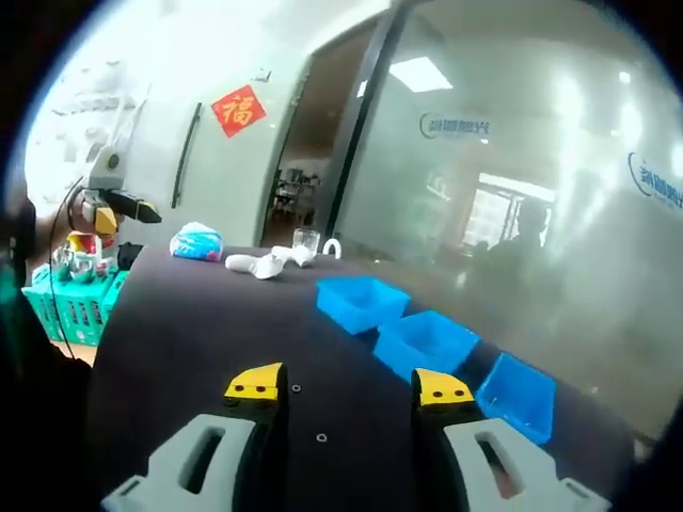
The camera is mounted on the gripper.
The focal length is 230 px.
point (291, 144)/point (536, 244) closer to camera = point (536, 244)
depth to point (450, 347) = 37 centimetres
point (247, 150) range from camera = 138 centimetres
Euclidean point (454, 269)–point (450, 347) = 24 centimetres
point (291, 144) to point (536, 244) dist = 169 centimetres
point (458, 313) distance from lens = 54 centimetres
